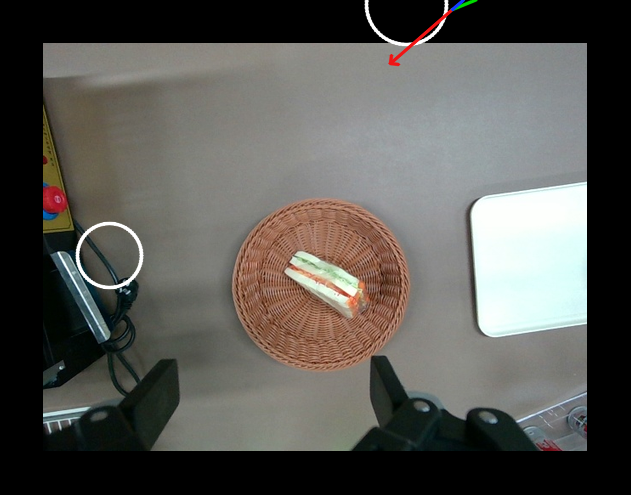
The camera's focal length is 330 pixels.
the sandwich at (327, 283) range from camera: 505 mm
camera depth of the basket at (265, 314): 589 mm
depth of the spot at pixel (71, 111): 553 mm
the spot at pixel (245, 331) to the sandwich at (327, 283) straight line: 209 mm
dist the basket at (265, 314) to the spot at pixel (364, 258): 203 mm
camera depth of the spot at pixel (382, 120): 567 mm
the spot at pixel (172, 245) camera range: 588 mm
